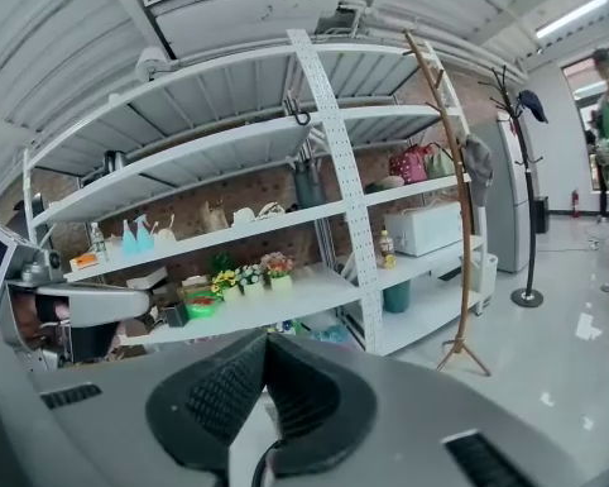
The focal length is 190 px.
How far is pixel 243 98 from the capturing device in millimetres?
1038

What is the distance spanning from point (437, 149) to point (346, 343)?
1396mm

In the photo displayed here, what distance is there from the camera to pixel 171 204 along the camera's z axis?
1255 millimetres

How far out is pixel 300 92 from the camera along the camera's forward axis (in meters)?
1.183

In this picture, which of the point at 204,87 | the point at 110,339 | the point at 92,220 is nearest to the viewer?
the point at 110,339

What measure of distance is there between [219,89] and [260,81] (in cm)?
25.4

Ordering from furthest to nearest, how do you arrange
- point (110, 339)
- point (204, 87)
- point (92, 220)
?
point (92, 220)
point (204, 87)
point (110, 339)

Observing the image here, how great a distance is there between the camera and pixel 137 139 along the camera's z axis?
96.6 cm

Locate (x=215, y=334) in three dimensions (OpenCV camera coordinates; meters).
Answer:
(-0.411, 0.439, 0.796)

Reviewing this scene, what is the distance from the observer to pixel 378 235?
163.2 centimetres

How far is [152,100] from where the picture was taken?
694 mm

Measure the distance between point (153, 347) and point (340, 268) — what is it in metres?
1.641

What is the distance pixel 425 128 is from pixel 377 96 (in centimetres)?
49.7

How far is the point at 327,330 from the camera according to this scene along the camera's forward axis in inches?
46.33

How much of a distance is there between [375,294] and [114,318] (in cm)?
99.7

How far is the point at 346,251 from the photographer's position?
1.590m

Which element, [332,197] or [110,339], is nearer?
[110,339]

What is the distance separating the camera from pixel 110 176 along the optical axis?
0.603m

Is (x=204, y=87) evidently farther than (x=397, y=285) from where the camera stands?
No

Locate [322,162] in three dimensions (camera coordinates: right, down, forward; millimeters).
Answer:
(154, -627, 1438)

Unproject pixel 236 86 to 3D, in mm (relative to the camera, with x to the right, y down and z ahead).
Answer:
(-366, -939, 899)

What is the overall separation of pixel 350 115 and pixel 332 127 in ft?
0.388
